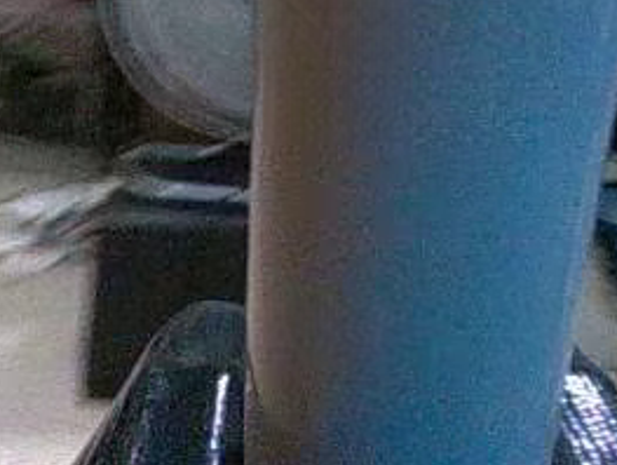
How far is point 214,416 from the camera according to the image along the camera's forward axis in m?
0.065

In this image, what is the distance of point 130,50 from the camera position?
4.062 ft

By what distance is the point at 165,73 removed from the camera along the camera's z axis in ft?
4.085

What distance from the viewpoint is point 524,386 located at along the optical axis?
0.189 feet

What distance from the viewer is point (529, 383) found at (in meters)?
0.058

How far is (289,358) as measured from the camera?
0.189ft

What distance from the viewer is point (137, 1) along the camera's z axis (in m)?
1.231
